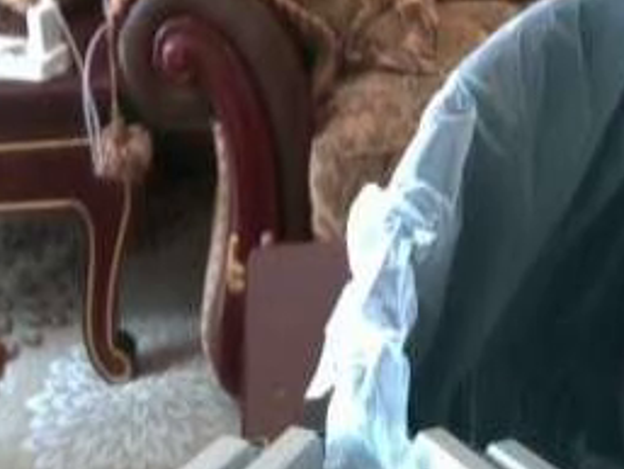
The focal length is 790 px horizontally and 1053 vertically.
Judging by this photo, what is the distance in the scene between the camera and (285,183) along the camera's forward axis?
1.37 metres

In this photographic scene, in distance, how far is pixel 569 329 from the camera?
24.9 centimetres

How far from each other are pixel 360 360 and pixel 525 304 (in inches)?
3.29

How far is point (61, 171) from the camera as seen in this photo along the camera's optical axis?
142.0cm

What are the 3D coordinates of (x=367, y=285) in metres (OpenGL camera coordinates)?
(0.012, -0.008, -0.179)

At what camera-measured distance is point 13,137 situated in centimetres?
139.5

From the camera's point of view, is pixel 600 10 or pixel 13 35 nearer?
pixel 600 10

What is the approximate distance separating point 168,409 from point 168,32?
0.57 m

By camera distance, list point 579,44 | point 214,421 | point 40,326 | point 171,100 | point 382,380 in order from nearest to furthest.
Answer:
1. point 382,380
2. point 579,44
3. point 171,100
4. point 214,421
5. point 40,326

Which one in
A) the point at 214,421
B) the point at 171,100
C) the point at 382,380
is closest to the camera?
the point at 382,380

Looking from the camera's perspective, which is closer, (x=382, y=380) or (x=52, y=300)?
(x=382, y=380)

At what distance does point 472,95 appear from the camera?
0.685 feet

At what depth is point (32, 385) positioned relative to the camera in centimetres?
162.0

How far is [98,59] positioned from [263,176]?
0.32 m

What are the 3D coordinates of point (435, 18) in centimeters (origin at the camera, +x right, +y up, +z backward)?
(24.5, 32.6, -155.5)

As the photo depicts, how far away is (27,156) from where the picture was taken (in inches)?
55.68

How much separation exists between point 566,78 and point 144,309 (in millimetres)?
1619

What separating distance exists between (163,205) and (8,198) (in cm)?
31.1

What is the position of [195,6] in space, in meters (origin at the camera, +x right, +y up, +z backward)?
(-0.189, 0.277, -1.253)

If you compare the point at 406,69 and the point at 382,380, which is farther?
the point at 406,69

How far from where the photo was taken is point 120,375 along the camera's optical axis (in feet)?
5.17

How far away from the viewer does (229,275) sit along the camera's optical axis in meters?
1.40

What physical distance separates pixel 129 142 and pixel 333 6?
0.41 metres
